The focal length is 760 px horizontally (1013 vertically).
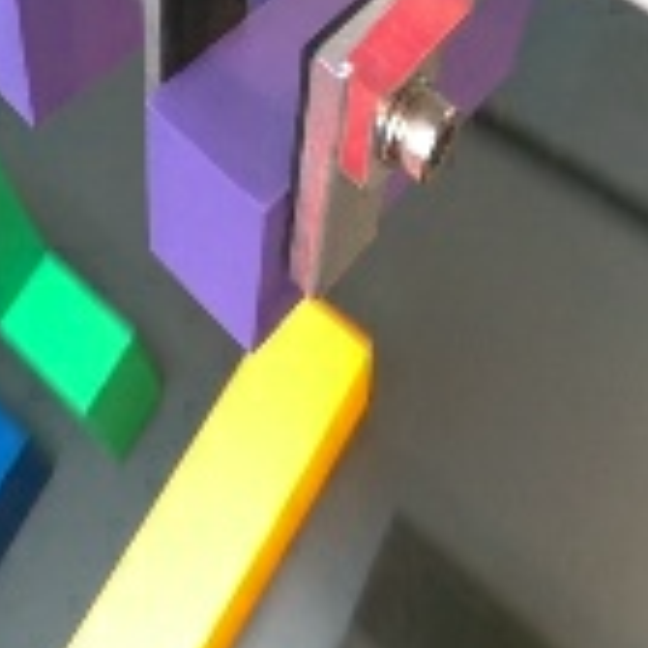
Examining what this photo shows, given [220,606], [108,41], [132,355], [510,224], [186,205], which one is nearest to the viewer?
[186,205]

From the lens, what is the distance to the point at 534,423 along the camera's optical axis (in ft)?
1.024

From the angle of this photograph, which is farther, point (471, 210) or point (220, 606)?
point (471, 210)

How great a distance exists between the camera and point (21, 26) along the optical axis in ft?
0.535

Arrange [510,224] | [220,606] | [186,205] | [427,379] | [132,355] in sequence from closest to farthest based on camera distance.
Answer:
[186,205] < [220,606] < [132,355] < [427,379] < [510,224]

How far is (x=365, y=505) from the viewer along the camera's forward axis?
304 millimetres

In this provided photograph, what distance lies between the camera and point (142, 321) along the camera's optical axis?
0.335 m

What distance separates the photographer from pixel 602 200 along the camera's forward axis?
344 millimetres

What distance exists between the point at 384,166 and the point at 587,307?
227 mm

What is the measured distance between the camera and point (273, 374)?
28.3 cm

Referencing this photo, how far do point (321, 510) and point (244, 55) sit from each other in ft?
0.589

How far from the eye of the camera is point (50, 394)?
0.325 metres

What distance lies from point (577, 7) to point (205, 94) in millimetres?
233

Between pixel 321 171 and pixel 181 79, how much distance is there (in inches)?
1.55

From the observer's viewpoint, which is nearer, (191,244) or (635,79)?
(191,244)

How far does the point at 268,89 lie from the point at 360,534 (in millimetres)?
181

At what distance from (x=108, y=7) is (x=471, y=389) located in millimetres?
192

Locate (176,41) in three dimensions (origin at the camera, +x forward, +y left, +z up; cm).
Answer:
(14.5, 2.9, 4.1)

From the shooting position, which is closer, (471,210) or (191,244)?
(191,244)

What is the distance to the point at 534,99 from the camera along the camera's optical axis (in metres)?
0.344

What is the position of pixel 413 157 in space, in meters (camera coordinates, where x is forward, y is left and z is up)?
(0.116, -0.013, 0.019)

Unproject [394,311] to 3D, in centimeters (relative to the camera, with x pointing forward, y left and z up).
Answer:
(33.1, -2.9, 0.4)

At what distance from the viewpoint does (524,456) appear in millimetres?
308
